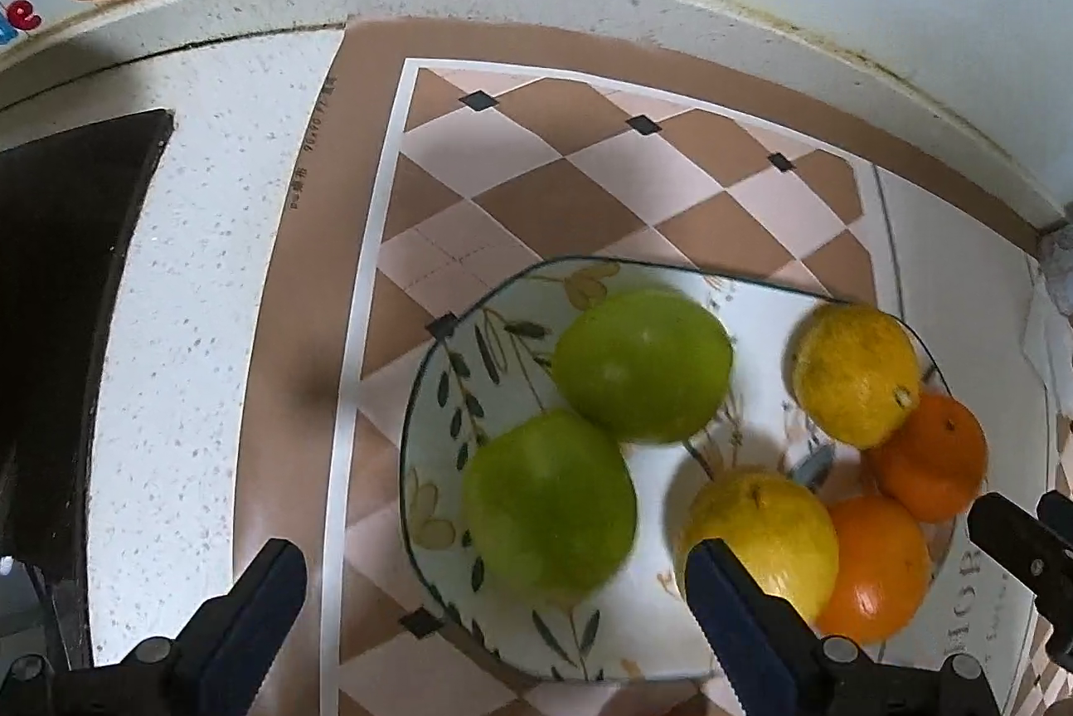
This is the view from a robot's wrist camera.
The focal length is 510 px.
Width across the large green fruit seen at <546, 496>, please.
=> 5.1 centimeters
Depth reading at the orange seen at <883, 582>?
=> 14.3 centimeters
Estimate depth: the large green fruit seen at <546, 496>.
=> 14.1 centimeters
Could you work out the distance between the floral plate seen at <482, 380> and the orange seen at <883, 582>?
=> 17.8 centimeters
